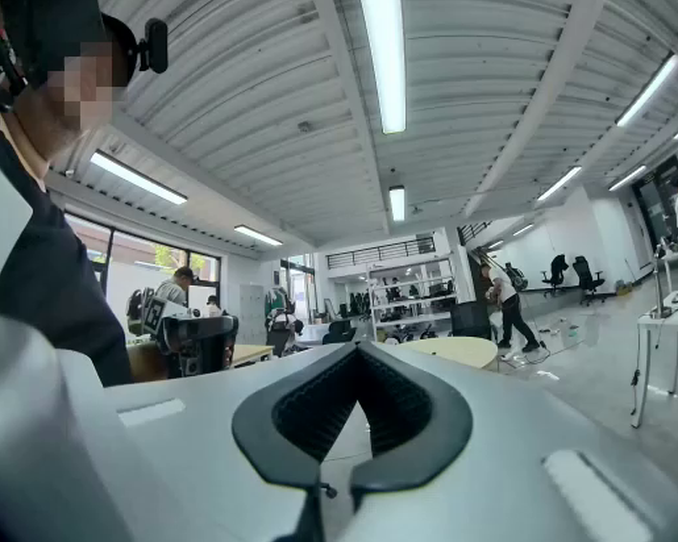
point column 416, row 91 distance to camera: 4.1 ft
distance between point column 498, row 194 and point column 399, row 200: 8.6 ft
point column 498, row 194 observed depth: 10.6 ft
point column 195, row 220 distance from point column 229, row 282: 6.0 ft
